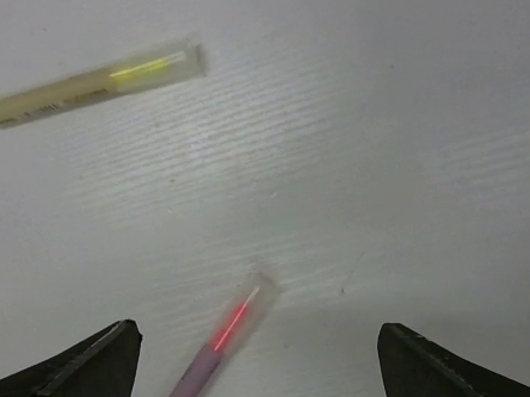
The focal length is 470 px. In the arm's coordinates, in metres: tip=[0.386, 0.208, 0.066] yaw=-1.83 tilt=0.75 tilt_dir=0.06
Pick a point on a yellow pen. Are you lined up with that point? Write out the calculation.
Yellow pen: at (171, 63)
Going straight down, the gripper lands at: (296, 295)
Error right in the picture ≈ -0.055 m
Error up in the picture ≈ 0.100 m
Picture right, in the arm's axes = (cos(yaw), sin(yaw)) = (cos(-1.83), sin(-1.83)) = (-0.256, -0.967)
Picture up, in the arm's axes = (-sin(yaw), cos(yaw)) = (0.967, -0.256)
Move = error right × picture right + error up × picture up = -0.055 × (-0.256, -0.967) + 0.100 × (0.967, -0.256) = (0.111, 0.028) m
Goal = tip + move = (0.386, 0.208) + (0.111, 0.028) = (0.497, 0.236) m
Distance to move = √(0.111² + 0.028²) = 0.114 m
Lined up (within 0.02 m)? 0.114 ≥ 0.02, so no
